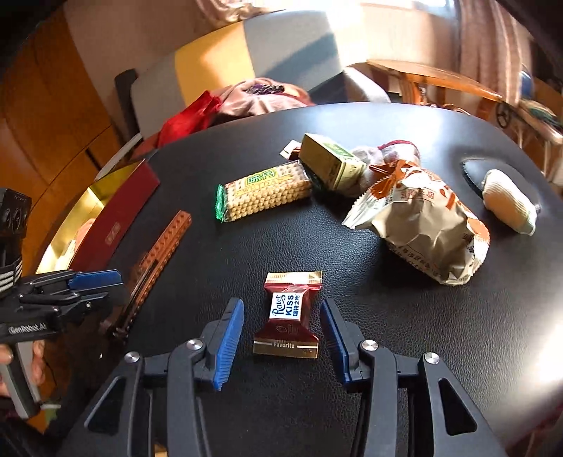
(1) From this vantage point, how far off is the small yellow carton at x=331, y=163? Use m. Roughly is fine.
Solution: Maybe 0.18 meters.
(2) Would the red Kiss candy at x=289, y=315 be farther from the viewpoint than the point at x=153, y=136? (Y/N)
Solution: N.
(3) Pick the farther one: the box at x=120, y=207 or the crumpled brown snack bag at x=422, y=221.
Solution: The box, it's more distant.
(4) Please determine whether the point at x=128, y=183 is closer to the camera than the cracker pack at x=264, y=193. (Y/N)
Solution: N.
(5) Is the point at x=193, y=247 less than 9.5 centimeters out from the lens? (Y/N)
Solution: N.
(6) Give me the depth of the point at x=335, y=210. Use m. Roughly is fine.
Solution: It's 0.20 meters away.
